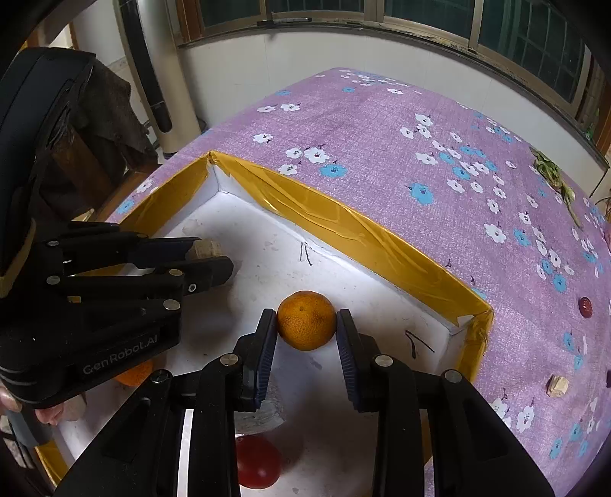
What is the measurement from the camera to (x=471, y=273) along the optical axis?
5.62 inches

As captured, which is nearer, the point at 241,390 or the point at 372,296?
the point at 241,390

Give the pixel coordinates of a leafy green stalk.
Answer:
(554,176)

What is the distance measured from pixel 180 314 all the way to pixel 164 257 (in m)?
0.071

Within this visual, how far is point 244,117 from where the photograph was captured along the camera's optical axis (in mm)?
260

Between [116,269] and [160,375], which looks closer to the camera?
[160,375]

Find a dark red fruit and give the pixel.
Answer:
(585,306)

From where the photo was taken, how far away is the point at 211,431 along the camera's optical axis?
4.4cm

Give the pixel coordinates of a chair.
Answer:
(96, 153)

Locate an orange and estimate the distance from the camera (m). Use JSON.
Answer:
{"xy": [306, 320], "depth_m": 0.105}

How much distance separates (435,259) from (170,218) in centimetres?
20.7

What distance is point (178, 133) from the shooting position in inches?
53.67

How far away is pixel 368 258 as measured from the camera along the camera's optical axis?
13.6cm

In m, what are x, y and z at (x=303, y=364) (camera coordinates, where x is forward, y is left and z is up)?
(0.120, 0.000, -0.061)

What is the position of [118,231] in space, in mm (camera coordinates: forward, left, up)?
(119, 123, 15)

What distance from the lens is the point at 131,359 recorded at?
0.057 metres

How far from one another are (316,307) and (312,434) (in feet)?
0.234

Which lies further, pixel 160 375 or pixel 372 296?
pixel 372 296

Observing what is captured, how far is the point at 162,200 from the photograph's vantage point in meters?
0.152

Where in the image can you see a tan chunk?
[558, 385]

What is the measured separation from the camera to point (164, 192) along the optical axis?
0.151 m

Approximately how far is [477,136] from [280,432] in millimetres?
422
